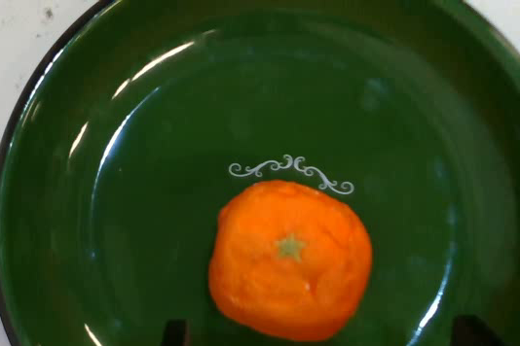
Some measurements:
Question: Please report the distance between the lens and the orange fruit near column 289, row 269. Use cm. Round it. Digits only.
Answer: 21

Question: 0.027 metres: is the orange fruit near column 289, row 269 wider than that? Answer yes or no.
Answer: yes

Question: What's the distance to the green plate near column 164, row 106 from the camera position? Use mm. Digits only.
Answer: 267

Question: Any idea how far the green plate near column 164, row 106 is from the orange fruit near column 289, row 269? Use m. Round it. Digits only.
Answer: 0.11

